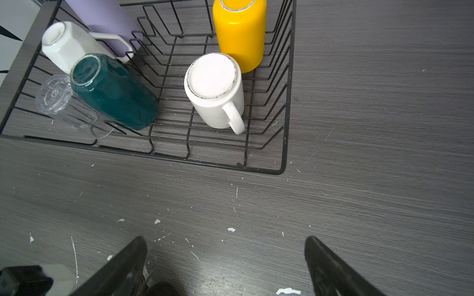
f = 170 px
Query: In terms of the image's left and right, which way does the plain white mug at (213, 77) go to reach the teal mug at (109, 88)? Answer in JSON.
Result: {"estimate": "left"}
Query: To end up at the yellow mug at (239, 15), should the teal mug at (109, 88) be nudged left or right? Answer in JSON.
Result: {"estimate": "right"}
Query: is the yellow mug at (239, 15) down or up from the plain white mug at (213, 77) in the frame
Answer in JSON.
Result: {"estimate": "up"}
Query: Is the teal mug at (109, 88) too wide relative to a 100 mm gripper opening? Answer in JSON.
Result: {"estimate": false}
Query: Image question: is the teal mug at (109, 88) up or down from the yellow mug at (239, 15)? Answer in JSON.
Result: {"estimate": "down"}
